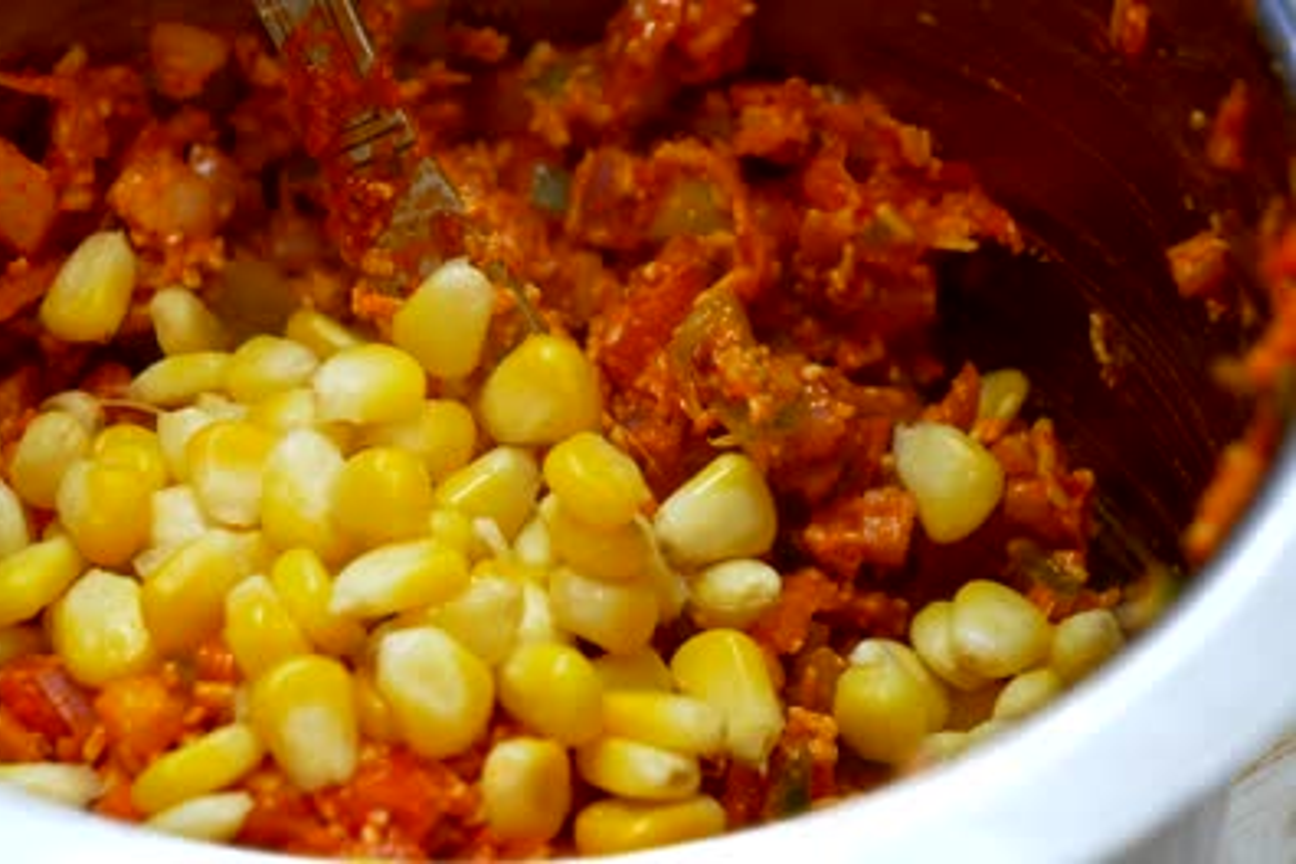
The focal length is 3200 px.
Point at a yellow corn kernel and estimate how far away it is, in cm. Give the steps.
Location: (397, 580)
Endpoints: (328, 603), (466, 564)
Size in pixels = √((466 − 328)² + (603 − 564)²) = 143 px
Actual size ≈ 1.1 cm
Depth = focal length × actual size ÷ size in pixels = 3200 × 1.1 ÷ 143 = 24.6 cm
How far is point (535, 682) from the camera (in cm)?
23.4
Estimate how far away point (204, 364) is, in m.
0.262
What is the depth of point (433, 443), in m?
0.254
